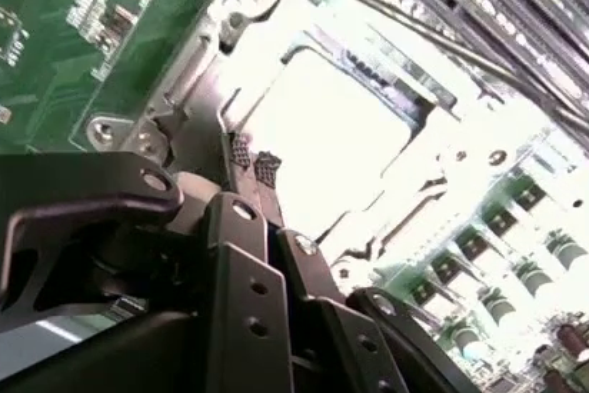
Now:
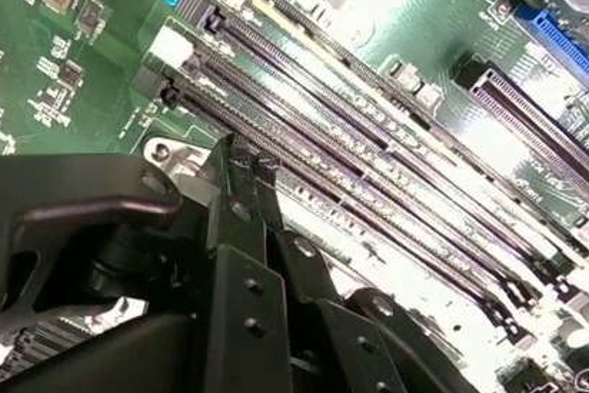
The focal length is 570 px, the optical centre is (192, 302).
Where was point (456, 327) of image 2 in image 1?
[577, 204]
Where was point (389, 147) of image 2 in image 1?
out of view
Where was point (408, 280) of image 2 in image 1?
[525, 134]
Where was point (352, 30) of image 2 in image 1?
out of view
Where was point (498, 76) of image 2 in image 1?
out of view
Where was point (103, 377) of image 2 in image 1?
on the gripper
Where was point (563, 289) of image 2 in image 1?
out of view
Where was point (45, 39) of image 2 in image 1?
out of view
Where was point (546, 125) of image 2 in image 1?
out of view
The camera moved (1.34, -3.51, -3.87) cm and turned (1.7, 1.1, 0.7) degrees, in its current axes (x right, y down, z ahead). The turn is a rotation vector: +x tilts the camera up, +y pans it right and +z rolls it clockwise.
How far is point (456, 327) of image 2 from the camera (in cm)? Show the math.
Match in image 1: (577, 204)
Lens distortion: too large to triangulate
Estimated depth ≈ 20.7 cm
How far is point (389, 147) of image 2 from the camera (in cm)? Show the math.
Match in image 1: out of view, so can't triangulate
Estimated depth ≈ 16.6 cm
